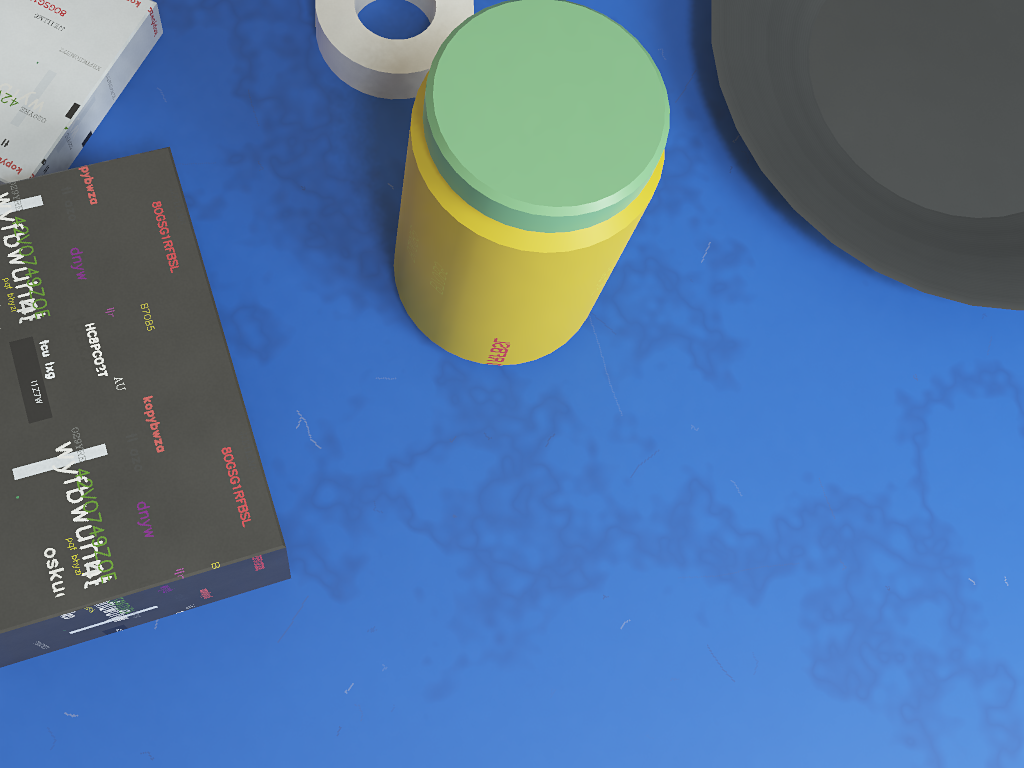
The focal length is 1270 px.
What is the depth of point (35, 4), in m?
0.472
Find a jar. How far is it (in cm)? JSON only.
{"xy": [525, 176], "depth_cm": 35.7}
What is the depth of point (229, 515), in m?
0.386
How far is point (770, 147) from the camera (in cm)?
49.9
